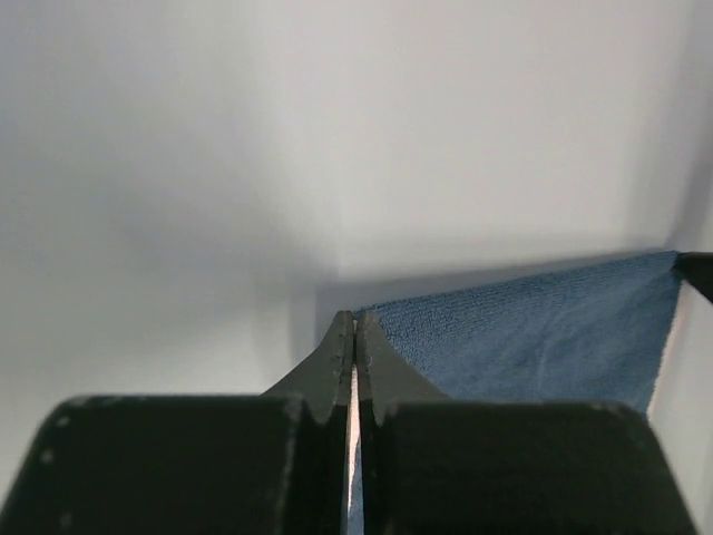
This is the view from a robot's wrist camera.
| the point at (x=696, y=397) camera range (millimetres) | 366 |
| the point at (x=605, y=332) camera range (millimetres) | 255 |
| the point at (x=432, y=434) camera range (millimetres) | 33 |
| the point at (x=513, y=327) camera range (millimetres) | 211 |
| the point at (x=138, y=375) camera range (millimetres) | 143 |
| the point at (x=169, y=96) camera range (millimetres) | 129 |
